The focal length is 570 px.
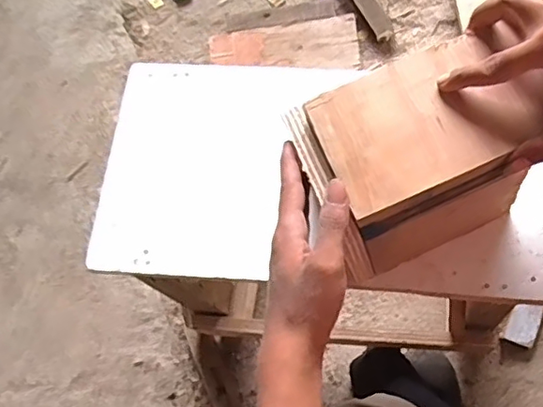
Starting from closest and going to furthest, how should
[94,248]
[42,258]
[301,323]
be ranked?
[301,323] → [94,248] → [42,258]

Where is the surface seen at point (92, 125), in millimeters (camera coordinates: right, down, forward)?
(-247, -110, 923)

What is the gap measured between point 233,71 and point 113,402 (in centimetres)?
44.5

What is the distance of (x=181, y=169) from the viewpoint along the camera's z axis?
0.599 meters

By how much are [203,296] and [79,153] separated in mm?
354

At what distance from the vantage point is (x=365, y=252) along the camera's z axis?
488mm

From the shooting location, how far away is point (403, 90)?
0.423 meters

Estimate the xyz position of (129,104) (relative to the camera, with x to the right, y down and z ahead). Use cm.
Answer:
(-13.2, -9.6, 62.4)

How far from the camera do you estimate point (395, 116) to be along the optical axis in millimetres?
417

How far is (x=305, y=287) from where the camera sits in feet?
1.255

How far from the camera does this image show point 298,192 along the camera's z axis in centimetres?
42.8

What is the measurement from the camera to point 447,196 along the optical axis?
397mm

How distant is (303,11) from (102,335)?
1.803 ft

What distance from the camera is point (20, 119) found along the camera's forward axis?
0.950 m

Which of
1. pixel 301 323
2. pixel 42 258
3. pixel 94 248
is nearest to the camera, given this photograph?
pixel 301 323

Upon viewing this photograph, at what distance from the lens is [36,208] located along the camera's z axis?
0.889m

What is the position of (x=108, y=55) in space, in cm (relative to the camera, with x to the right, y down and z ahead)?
(-23.1, -21.8, 95.7)

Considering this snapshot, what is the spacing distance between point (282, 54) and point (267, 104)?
12.52 inches

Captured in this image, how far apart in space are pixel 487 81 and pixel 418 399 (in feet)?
1.273

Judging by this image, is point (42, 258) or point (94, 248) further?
point (42, 258)

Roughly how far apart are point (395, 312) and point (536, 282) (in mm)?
306
